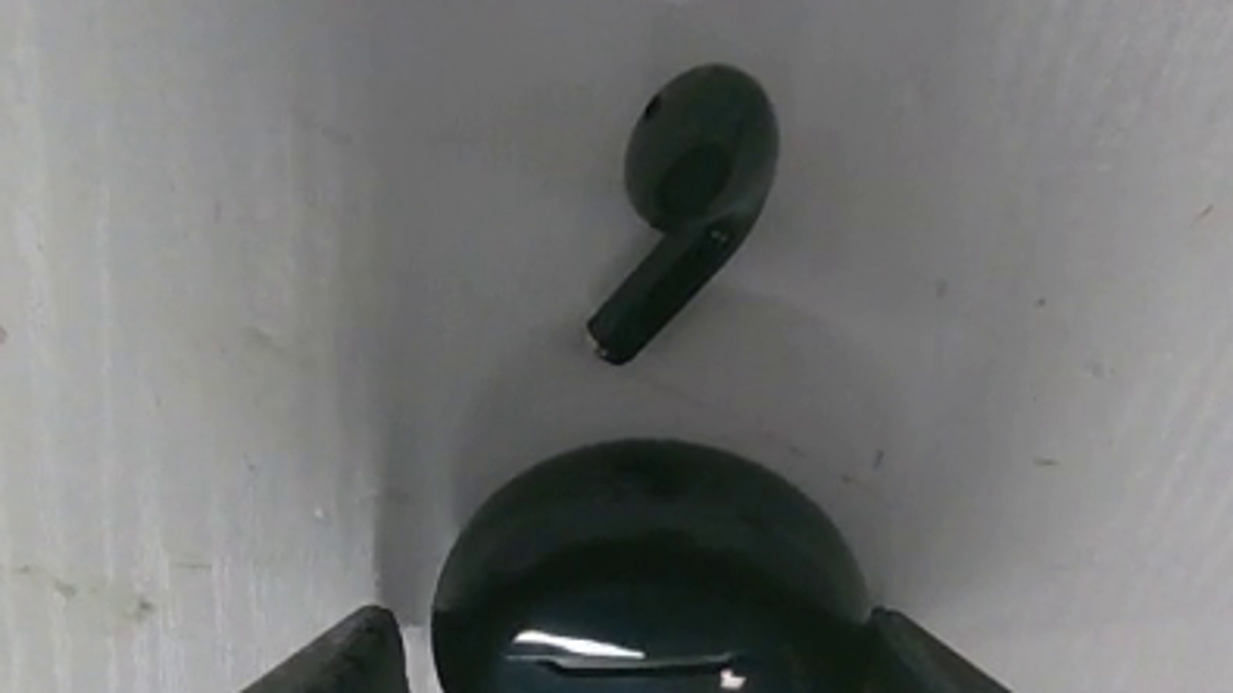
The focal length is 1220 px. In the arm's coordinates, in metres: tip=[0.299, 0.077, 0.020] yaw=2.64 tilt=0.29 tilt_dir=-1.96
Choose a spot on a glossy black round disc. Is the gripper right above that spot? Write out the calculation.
Glossy black round disc: pixel (647, 604)
Where the gripper would land: (629, 630)
Error right in the picture ≈ 0.002 m
Error up in the picture ≈ 0.017 m
Picture right, in the arm's axes = (cos(yaw), sin(yaw)) = (cos(2.64), sin(2.64)) = (-0.877, 0.481)
Picture up, in the arm's axes = (-sin(yaw), cos(yaw)) = (-0.481, -0.877)
Move = error right × picture right + error up × picture up = 0.002 × (-0.877, 0.481) + 0.017 × (-0.481, -0.877) = (-0.010, -0.014) m
Goal = tip + move = (0.299, 0.077) + (-0.010, -0.014) = (0.289, 0.063) m
Length of the move = √((-0.010)² + (-0.014)²) = 0.017 m
Lined up (within 0.02 m)? 0.017 < 0.02, so yes
